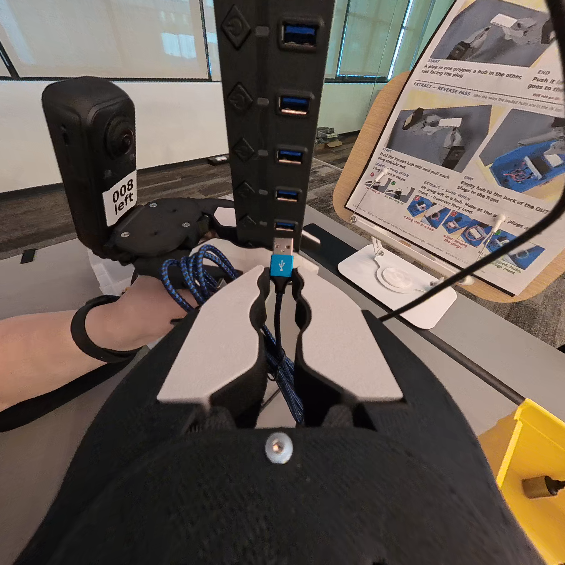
In terms of distance to the camera, which is greater: the spot at pixel (200, 42) or the spot at pixel (16, 242)? Tell me briefly.
the spot at pixel (200, 42)
The spot at pixel (237, 298) is it farther from camera than the spot at pixel (27, 55)? True or false?
false
How far are the spot at pixel (200, 42) and the spot at pixel (520, 483) from each other, in feet? Tell me briefly.
Best guess: 11.2ft.
Tell me which of the spot at pixel (241, 82) and the spot at pixel (520, 483) sits nearer to the lens. Answer in a sentence.
That would be the spot at pixel (241, 82).
What distance is there between the spot at pixel (27, 55) and the spot at pixel (237, 298), in feet? Tell me briefly.
9.4ft or so.
What's the spatial distance between the spot at pixel (193, 159) and the spot at pixel (16, 242), in feet? Tell me briefly.
Roughly 6.1ft in a straight line.
